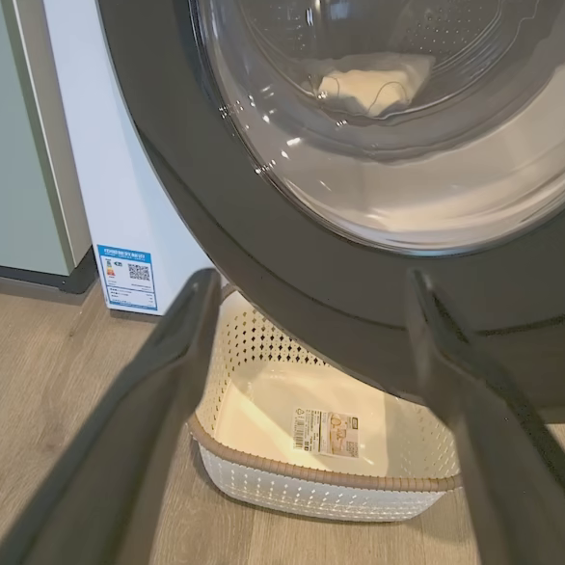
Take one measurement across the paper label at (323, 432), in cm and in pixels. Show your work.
True size ~ 7.5 cm
Endpoints: (293, 429), (357, 436)
Size in pixels = sqrt((357 - 293)**2 + (436 - 429)**2) = 64 px
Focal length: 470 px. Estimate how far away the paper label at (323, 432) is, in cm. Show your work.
Distance from the camera = focal length * true size / size in pixels = 470 * 7.5 / 64 = 55.1 cm
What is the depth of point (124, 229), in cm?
53.6
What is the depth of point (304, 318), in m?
0.366
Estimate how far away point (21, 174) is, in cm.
49.9
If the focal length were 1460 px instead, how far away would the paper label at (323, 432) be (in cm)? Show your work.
Distance from the camera = focal length * true size / size in pixels = 1460 * 7.5 / 64 = 171.1 cm
